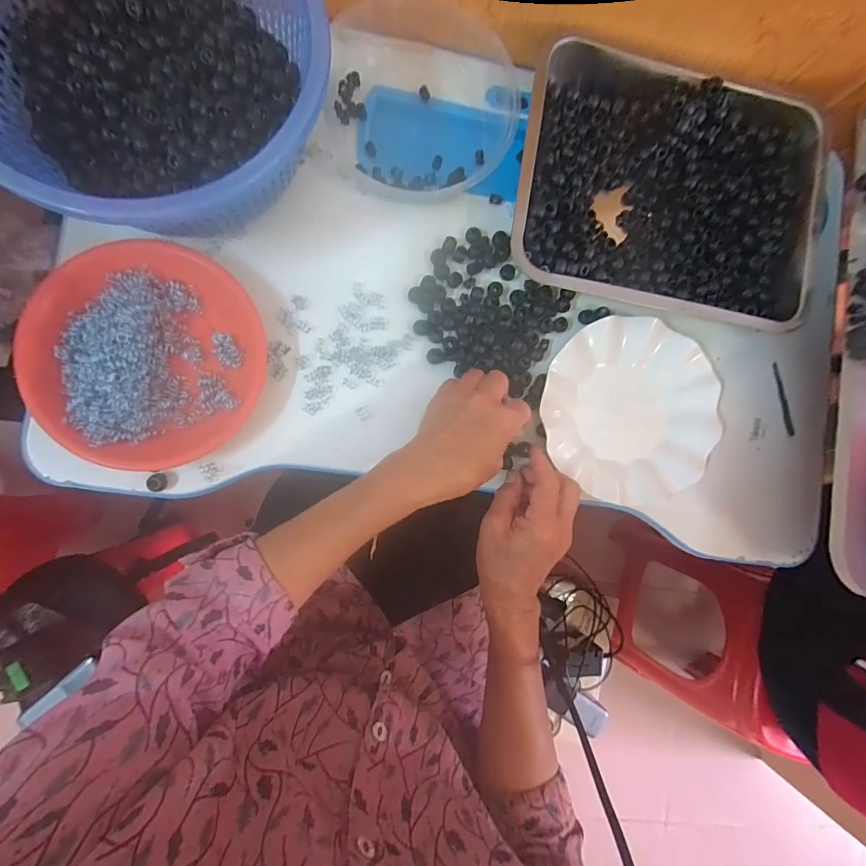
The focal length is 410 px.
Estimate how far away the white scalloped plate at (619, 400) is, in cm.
41.5
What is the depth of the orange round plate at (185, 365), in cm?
35.7
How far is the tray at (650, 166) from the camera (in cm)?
41.1
